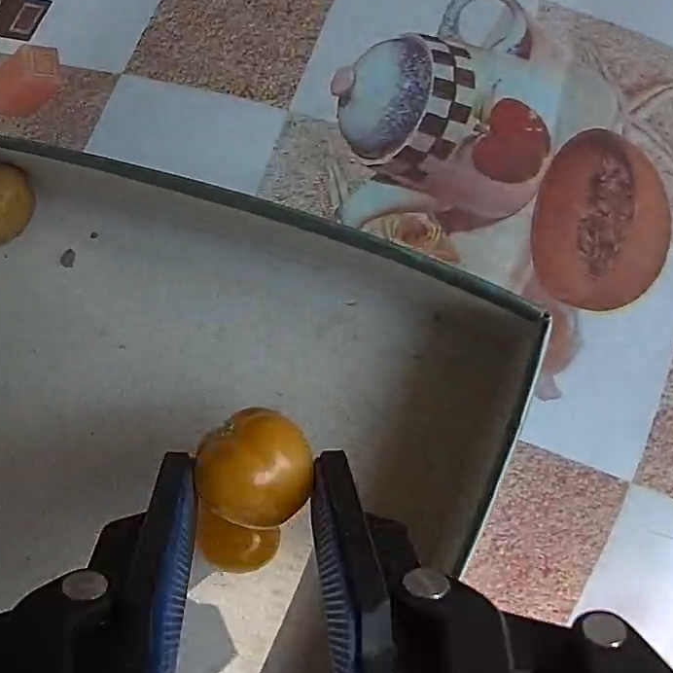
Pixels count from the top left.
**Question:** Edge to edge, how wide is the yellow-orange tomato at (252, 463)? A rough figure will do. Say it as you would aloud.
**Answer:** two centimetres

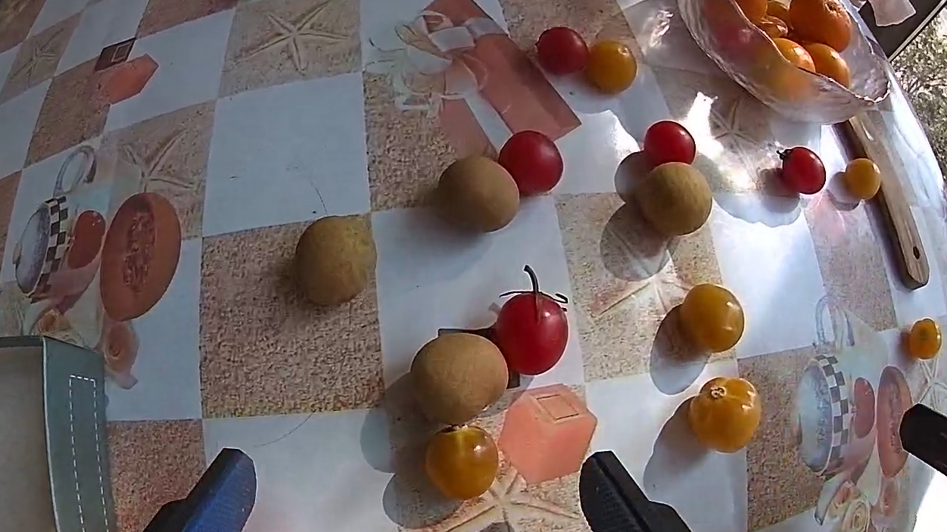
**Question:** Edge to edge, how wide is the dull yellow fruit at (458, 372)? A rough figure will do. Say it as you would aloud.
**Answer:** three centimetres

